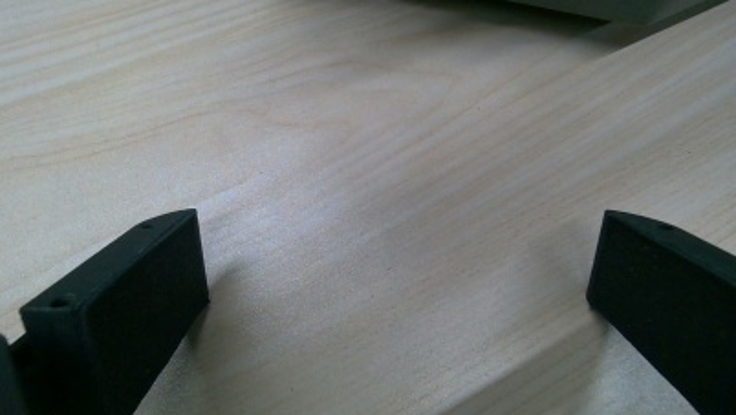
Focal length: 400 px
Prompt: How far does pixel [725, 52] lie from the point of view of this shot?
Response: 10.4 centimeters.

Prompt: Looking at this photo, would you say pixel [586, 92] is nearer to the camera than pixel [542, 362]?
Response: Nope.

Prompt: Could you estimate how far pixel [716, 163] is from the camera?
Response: 8.8 centimeters.

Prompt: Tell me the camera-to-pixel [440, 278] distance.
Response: 7.5 centimeters.

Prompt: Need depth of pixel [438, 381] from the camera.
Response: 6.7 centimeters.

